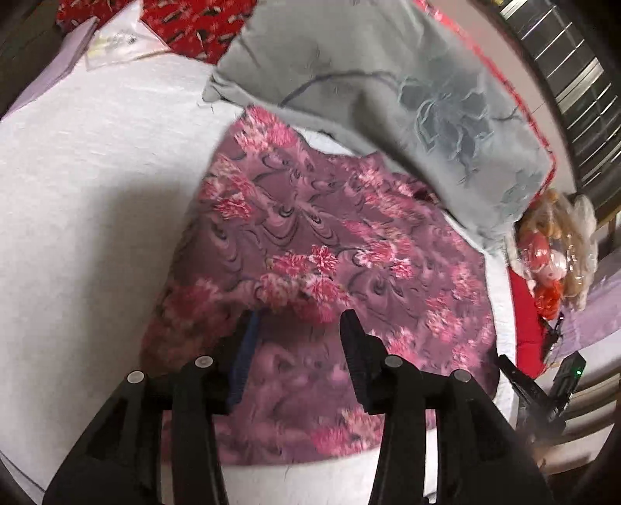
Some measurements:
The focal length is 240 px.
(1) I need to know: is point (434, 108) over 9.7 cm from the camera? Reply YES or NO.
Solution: YES.
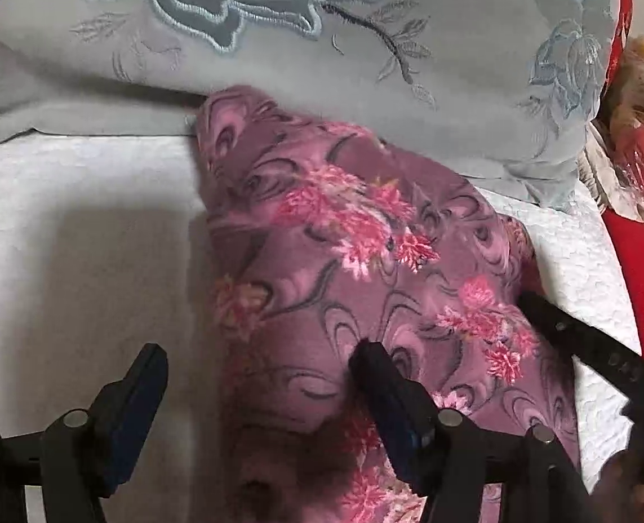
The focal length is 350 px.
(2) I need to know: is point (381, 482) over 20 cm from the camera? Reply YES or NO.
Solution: NO.
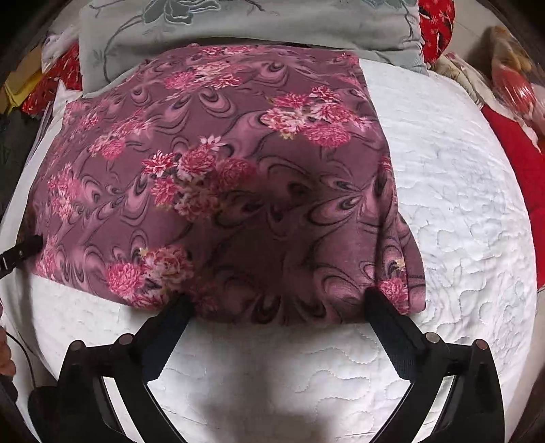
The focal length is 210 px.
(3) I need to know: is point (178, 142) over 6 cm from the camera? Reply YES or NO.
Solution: YES.
